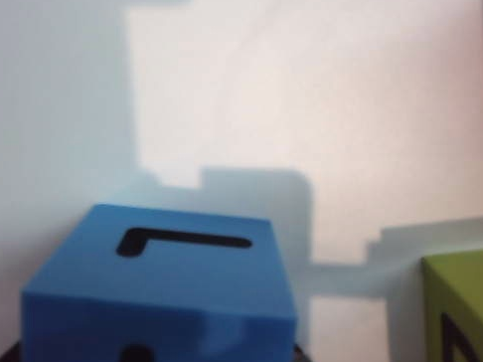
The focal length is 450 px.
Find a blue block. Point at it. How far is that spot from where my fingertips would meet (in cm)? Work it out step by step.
Where the fingertips would meet: pixel (158, 351), depth ≈ 9.5 cm
Blue block: pixel (159, 308), depth ≈ 7.5 cm
Forward = object depth - fingertip depth = 7.5 - 9.5 = -2.0 cm
Right of the fingertips ≈ 0.2 cm
Down from the fingertips ≈ -1.5 cm
Distance = sqrt(forward^2 + right^2 + down^2) = sqrt((-2.0)^2 + 0.2^2 + (-1.5)^2) = 2.5 cm
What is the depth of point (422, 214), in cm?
12.6
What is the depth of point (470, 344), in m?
0.105
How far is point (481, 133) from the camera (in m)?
0.120
